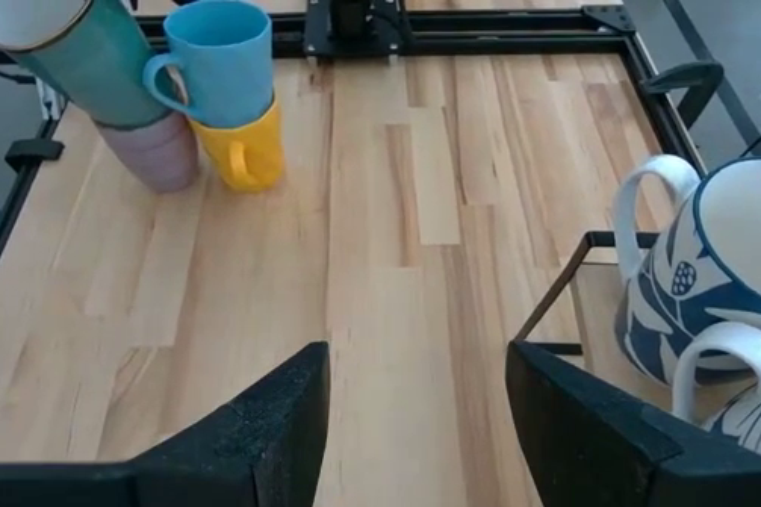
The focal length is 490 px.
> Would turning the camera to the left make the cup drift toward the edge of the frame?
no
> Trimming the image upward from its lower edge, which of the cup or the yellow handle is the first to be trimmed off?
the yellow handle
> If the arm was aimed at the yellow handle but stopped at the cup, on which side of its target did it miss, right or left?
left
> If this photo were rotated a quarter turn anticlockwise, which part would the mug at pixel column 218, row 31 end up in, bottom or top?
bottom
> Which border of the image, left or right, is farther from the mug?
right
